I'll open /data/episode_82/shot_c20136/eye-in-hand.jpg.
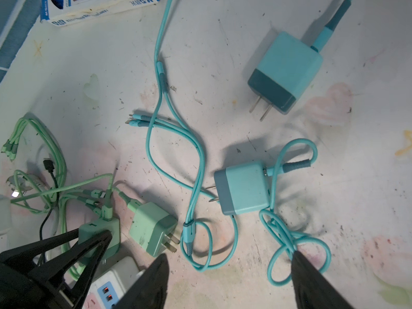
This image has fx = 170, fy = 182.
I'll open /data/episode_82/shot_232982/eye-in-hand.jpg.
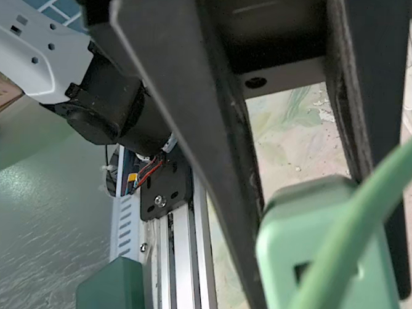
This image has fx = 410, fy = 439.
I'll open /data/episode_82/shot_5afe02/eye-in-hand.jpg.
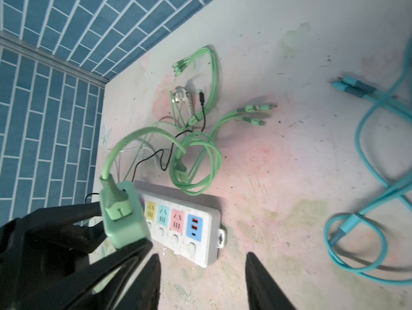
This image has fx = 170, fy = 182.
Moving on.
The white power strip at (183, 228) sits 28.8 cm from the camera.
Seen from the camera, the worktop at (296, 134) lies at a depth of 22.9 cm.
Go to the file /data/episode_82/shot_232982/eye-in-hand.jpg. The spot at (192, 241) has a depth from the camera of 48.5 cm.
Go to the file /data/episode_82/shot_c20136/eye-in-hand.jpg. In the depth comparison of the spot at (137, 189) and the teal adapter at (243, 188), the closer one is the teal adapter at (243, 188).
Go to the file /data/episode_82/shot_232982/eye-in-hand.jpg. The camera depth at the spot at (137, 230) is 54.2 cm.
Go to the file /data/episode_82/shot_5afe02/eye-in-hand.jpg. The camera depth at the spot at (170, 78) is 42.7 cm.
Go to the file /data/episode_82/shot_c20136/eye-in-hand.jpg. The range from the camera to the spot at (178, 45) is 20.3 cm.
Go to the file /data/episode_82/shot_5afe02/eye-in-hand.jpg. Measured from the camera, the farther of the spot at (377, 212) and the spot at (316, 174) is the spot at (316, 174).
